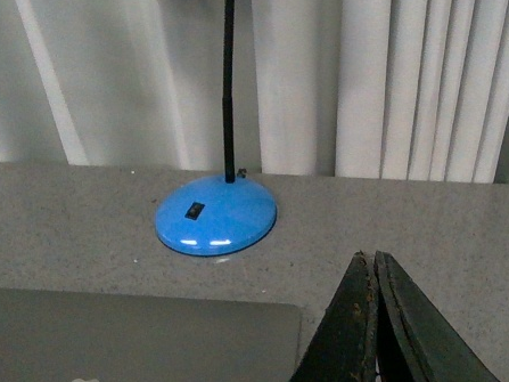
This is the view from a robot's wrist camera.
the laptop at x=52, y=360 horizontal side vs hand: left
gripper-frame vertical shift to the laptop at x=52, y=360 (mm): down: 249
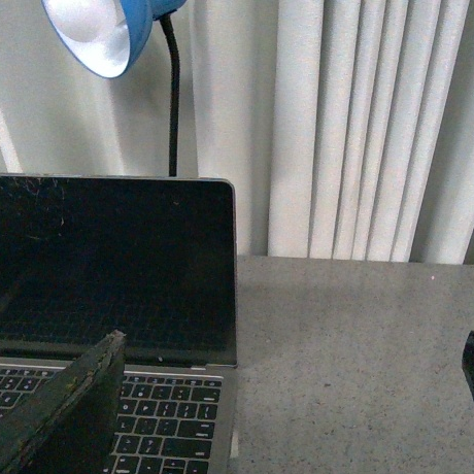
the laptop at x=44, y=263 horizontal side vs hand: left
